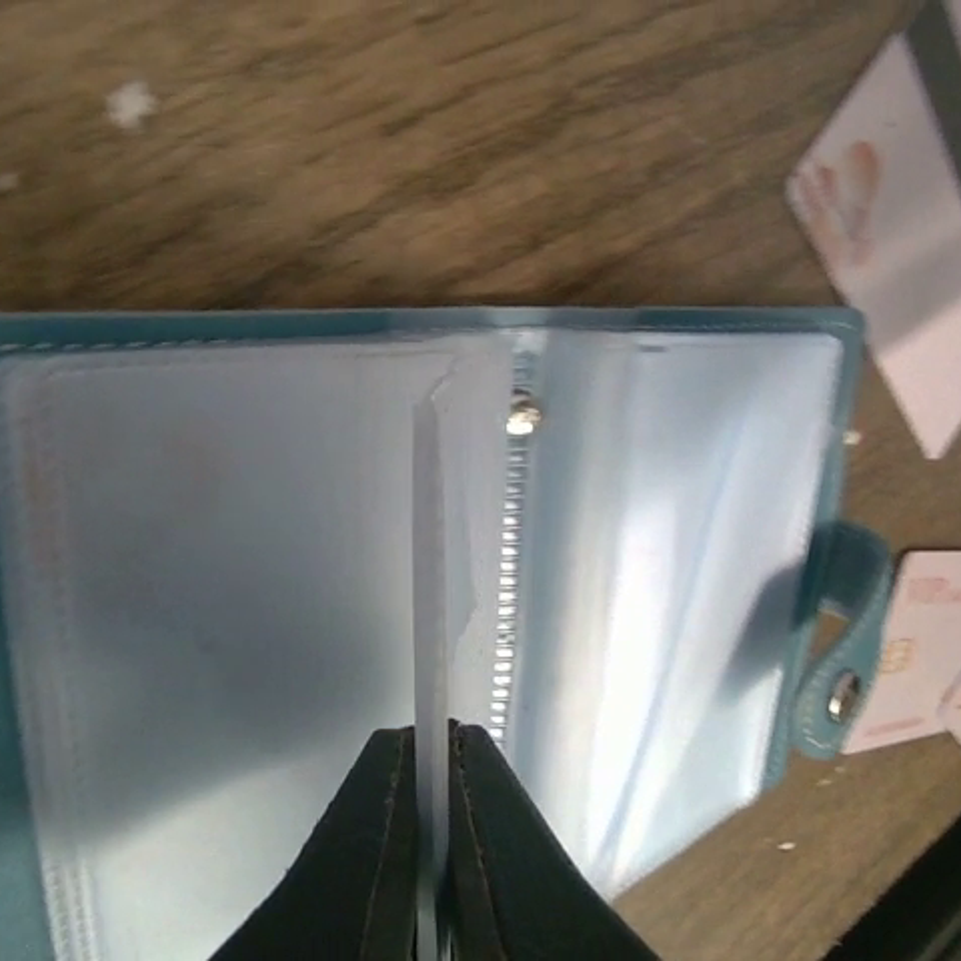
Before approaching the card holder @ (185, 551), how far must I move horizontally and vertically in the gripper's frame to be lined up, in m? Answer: 0.029 m left, 0.026 m up.
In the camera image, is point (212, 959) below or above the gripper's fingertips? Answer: Below.
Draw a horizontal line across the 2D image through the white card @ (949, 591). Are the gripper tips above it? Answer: No.
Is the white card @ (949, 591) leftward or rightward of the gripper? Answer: Right.
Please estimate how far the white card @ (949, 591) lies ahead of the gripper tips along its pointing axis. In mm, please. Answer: 98 mm.
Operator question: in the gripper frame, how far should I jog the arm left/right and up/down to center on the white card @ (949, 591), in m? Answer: 0.133 m right, 0.036 m down.
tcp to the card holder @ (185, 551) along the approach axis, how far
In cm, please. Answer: 0.9 cm.
